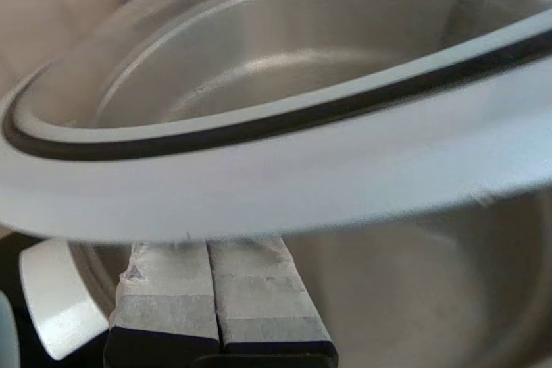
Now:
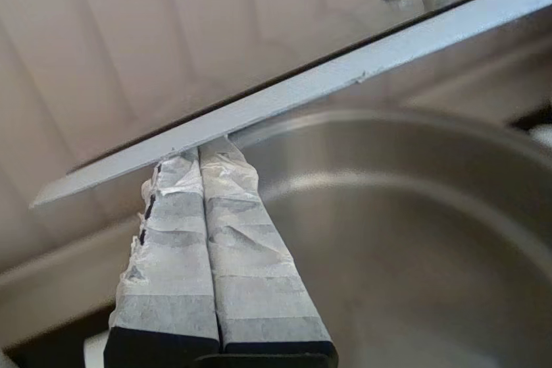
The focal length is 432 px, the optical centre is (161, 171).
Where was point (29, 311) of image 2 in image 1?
out of view
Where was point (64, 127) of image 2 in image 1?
out of view
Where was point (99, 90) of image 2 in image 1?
out of view
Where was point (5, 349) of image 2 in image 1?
out of view
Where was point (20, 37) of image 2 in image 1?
out of view
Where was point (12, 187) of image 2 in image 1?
out of view
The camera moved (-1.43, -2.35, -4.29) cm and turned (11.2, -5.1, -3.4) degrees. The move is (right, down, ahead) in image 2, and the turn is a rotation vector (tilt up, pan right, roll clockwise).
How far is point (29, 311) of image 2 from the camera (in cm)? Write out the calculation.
Same point in image 1: out of view, so can't triangulate
Depth by eye: about 47.6 cm
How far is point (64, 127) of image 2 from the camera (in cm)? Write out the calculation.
Same point in image 1: out of view, so can't triangulate
Depth by eye: about 45.2 cm
